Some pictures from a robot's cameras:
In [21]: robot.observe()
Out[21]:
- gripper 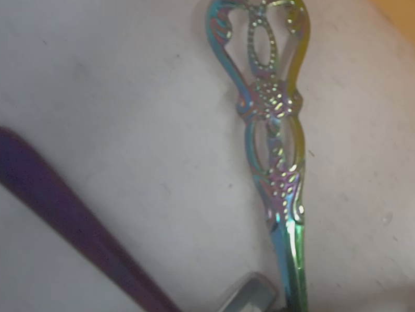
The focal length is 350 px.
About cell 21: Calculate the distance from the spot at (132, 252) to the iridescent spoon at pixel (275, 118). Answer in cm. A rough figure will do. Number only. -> 5
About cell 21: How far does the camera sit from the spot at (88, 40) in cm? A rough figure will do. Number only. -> 12
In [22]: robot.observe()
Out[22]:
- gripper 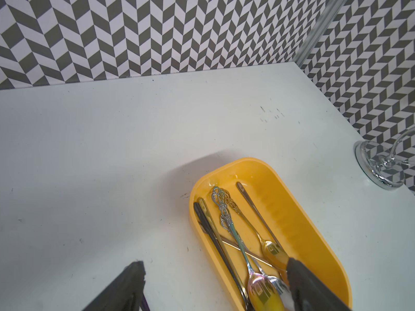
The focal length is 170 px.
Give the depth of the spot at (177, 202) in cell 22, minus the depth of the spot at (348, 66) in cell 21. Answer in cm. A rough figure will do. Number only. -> 20
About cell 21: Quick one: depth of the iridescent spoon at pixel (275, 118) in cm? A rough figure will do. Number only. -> 10
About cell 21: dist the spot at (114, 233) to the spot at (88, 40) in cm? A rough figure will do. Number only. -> 5
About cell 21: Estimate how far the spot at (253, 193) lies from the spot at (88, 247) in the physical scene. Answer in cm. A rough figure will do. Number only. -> 5
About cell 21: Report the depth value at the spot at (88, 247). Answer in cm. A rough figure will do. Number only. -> 12
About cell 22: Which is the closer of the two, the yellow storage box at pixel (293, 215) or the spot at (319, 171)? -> yellow storage box at pixel (293, 215)
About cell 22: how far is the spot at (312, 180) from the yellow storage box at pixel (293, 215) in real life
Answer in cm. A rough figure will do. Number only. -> 17
